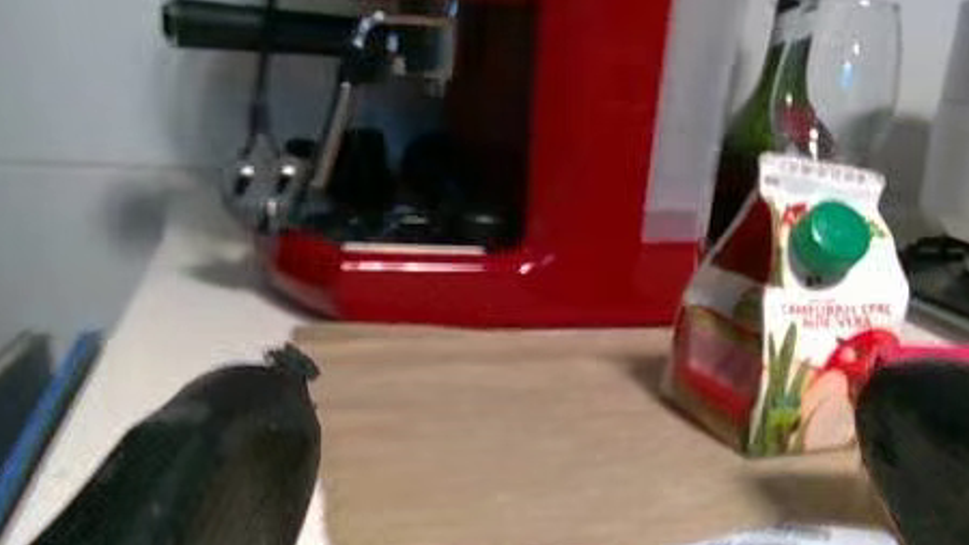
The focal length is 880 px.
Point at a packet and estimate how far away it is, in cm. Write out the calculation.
Pixel: (795, 300)
Edges: (734, 446), (858, 168)
Span in the image = √((858 - 734)² + (446 - 168)²) = 304 px
Physical span ≈ 12.7 cm
Distance = focal length · physical span / span in the image = 880 · 12.7 / 304 = 36.8 cm
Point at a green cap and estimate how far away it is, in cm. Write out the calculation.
Pixel: (830, 240)
Edges: (801, 267), (856, 212)
Span in the image = √((856 - 801)² + (267 - 212)²) = 78 px
Physical span ≈ 3.1 cm
Distance = focal length · physical span / span in the image = 880 · 3.1 / 78 = 35.0 cm
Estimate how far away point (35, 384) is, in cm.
59.6
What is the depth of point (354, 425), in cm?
34.7
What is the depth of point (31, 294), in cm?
62.1
